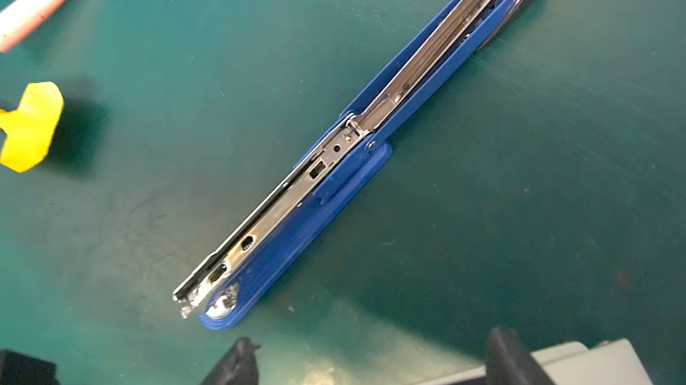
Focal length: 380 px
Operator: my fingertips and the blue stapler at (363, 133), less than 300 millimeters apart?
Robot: yes
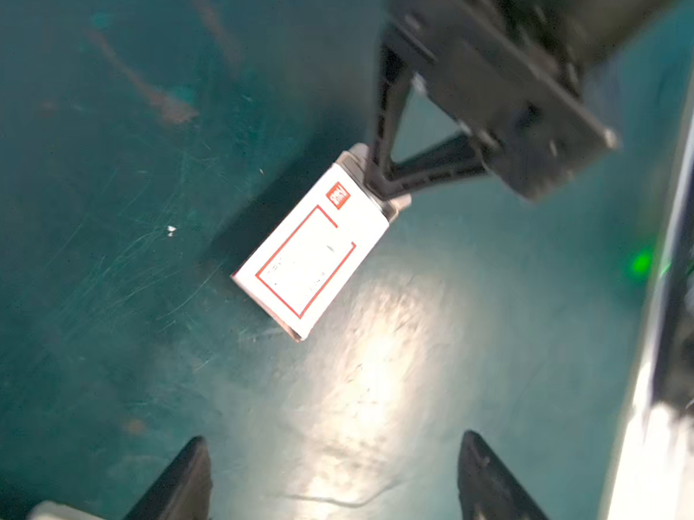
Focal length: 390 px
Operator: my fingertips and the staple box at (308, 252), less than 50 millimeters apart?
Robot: no
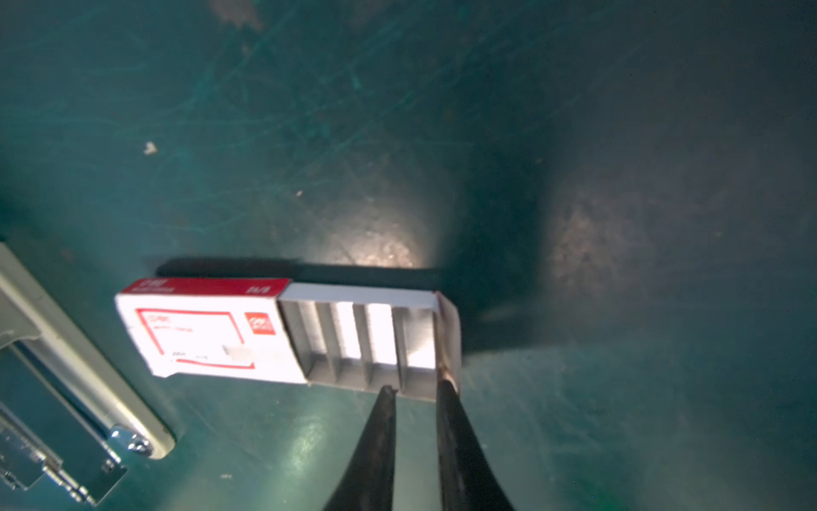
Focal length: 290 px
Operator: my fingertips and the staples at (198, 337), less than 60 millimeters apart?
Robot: no
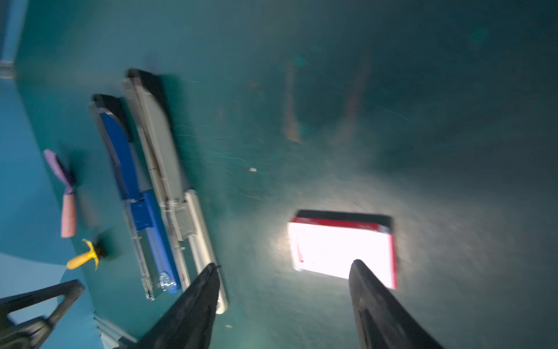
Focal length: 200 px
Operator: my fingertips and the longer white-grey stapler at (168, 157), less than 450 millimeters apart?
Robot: yes
